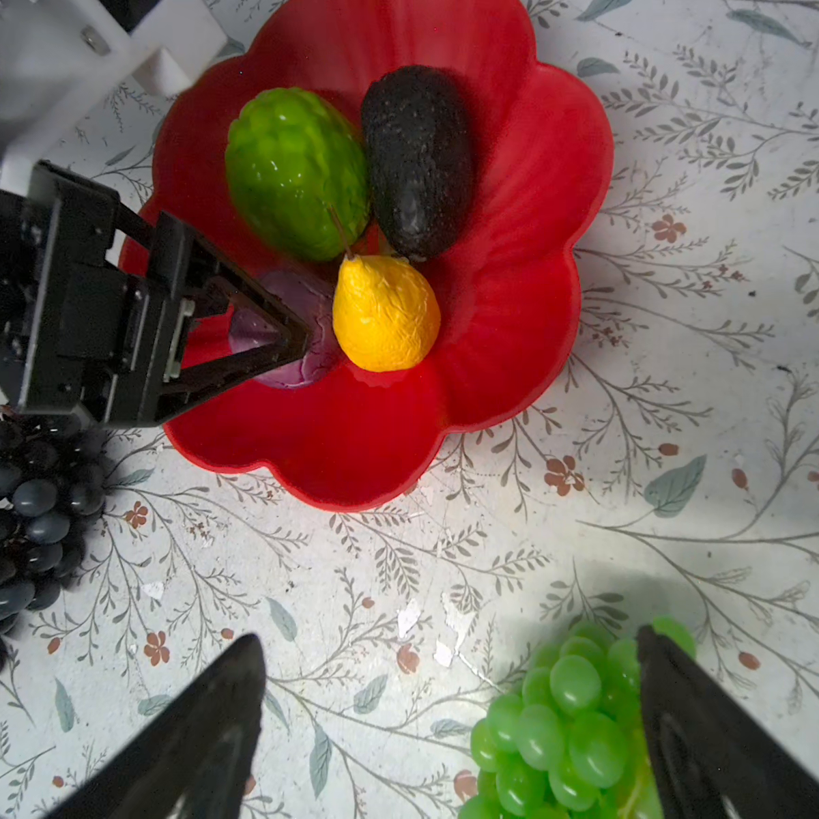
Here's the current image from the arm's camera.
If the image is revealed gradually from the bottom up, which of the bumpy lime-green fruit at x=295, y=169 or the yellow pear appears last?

The bumpy lime-green fruit.

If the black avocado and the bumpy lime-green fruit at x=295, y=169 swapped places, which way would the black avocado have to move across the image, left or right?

Left.

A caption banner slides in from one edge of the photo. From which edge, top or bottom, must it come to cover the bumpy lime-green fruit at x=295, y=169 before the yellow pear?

Top.

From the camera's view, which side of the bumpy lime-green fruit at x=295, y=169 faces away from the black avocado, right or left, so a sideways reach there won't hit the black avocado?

Left.

